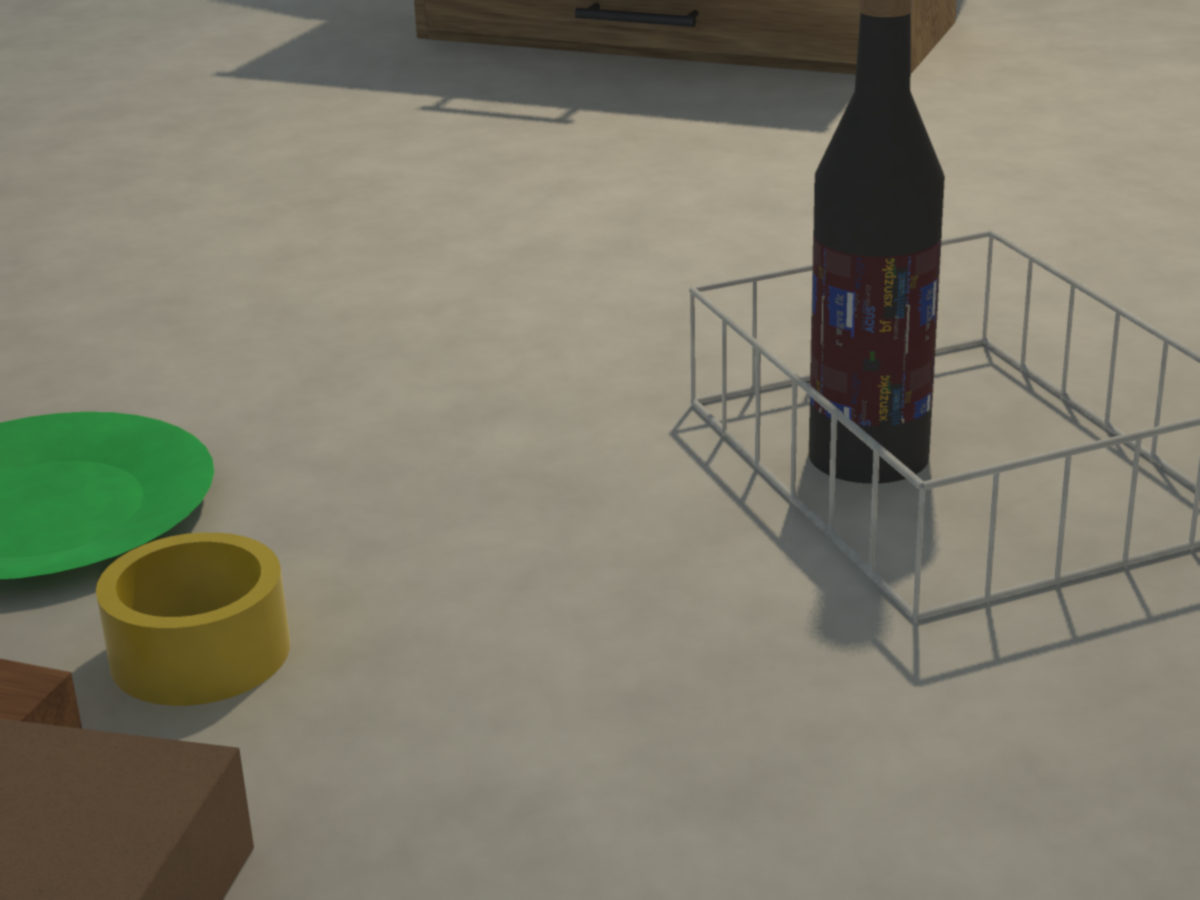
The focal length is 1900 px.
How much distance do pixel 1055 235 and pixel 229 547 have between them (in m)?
0.780

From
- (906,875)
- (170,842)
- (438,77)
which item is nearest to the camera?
(170,842)

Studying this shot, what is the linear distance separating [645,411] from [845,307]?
0.638ft

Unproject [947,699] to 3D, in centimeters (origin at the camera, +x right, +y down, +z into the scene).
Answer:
(17.7, 12.7, 97.0)

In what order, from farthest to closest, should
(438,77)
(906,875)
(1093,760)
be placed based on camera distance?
1. (438,77)
2. (1093,760)
3. (906,875)

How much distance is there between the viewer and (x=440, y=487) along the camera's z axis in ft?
3.893

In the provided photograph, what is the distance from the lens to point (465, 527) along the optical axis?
114.2cm

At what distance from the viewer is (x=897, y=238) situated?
3.604 feet

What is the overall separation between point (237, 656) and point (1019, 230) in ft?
2.671

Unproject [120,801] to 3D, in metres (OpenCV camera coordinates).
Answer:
(-0.207, 0.152, 0.824)

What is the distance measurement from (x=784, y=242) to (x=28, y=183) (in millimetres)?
692

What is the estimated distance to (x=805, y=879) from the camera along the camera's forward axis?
853mm

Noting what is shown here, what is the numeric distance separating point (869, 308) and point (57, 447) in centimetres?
52.9

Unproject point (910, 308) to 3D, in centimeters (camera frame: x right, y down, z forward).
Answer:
(18.3, -8.3, 112.2)

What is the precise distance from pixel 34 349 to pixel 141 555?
41.9 centimetres

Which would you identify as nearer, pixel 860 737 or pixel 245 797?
pixel 245 797

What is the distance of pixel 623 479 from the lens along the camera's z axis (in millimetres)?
1188

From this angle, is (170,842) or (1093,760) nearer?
(170,842)

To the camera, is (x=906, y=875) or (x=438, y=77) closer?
(x=906, y=875)

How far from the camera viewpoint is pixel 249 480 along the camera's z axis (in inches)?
47.36

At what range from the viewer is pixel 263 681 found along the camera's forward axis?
1.003 m

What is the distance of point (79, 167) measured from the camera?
1750mm

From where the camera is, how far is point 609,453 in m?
1.220
